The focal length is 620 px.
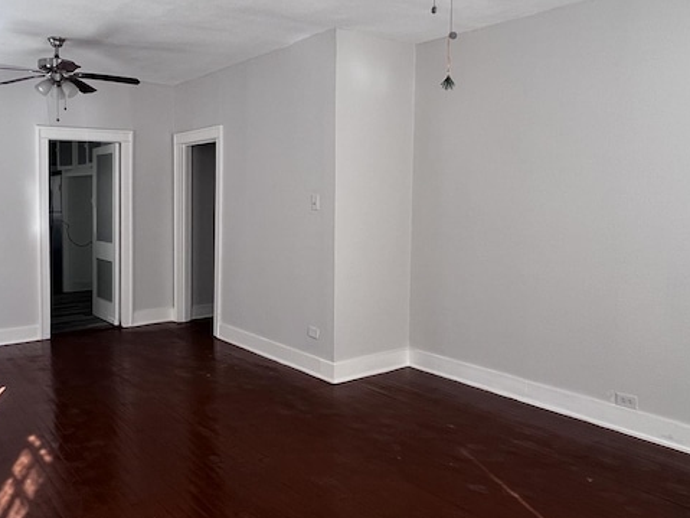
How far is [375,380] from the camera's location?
479cm

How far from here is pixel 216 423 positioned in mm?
3853

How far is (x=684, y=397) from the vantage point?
3608mm

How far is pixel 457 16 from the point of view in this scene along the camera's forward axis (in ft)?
13.7

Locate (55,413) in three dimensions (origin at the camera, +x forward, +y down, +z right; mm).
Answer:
(3957, 1005, -1891)

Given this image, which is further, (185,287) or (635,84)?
(185,287)

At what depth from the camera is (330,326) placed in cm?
469

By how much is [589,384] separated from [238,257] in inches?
122

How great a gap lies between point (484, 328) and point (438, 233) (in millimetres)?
809

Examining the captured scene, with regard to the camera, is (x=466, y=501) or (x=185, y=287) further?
(x=185, y=287)

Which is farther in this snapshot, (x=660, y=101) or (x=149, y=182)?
(x=149, y=182)

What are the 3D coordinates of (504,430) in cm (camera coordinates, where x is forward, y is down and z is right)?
(385, 103, 96)

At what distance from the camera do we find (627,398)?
3.85 meters

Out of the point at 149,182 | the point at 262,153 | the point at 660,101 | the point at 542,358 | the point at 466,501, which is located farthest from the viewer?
the point at 149,182

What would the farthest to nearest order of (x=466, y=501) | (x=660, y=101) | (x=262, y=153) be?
(x=262, y=153) → (x=660, y=101) → (x=466, y=501)

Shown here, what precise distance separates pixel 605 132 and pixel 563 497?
6.99ft

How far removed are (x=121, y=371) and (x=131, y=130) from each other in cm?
265

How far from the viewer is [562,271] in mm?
4118

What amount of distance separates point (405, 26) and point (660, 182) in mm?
1990

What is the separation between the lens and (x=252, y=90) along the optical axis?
5.32 meters

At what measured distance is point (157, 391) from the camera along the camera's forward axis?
4426mm

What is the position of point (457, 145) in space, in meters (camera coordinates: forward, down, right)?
(4.69, -0.87, 0.85)

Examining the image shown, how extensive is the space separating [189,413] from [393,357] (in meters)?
1.78
